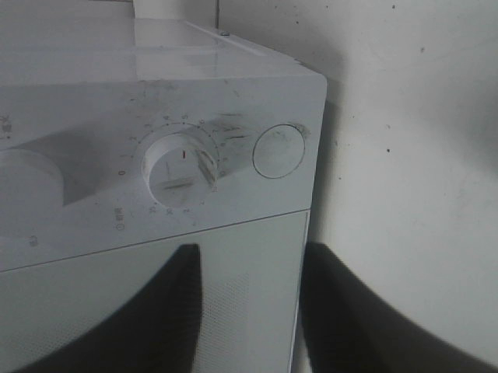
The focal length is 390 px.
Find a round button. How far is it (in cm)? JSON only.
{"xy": [278, 149], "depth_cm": 23.3}
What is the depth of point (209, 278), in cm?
25.4
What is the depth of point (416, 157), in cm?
19.9
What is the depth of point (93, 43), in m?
0.27
